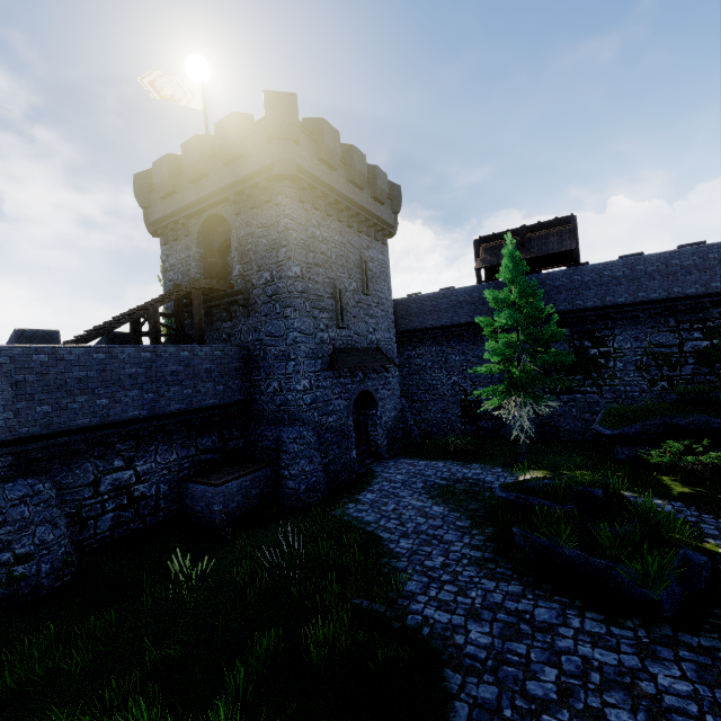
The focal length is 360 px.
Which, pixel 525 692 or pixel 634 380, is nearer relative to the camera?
pixel 525 692

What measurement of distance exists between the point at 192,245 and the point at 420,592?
740 inches

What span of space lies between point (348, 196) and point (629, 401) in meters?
19.8

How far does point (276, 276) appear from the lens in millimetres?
16016

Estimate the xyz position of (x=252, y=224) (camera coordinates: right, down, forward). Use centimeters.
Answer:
(-498, -628, 1667)

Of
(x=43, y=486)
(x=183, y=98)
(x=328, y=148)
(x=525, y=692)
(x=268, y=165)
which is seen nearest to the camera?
(x=525, y=692)

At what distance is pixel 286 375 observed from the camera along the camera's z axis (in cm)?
1591

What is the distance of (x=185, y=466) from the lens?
1456 cm

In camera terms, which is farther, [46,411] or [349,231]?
[349,231]

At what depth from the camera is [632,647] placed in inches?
235

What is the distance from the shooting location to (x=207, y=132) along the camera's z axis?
741 inches

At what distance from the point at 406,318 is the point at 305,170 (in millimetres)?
14040

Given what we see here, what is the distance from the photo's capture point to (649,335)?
67.0 ft

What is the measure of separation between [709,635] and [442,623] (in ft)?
14.3

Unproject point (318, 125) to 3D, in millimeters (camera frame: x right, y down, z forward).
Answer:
(-1956, -10873, 16688)

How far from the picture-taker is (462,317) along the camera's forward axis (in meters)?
25.4

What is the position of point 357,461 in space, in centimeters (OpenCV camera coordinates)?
(-15, 539, 1928)

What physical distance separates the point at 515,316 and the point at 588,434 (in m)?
11.5

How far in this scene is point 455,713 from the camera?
532 centimetres

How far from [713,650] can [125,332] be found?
20.4m

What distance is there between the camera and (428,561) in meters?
9.46

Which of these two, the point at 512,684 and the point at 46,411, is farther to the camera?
the point at 46,411

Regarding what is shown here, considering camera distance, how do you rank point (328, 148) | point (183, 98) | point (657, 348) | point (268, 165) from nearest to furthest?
1. point (268, 165)
2. point (328, 148)
3. point (183, 98)
4. point (657, 348)
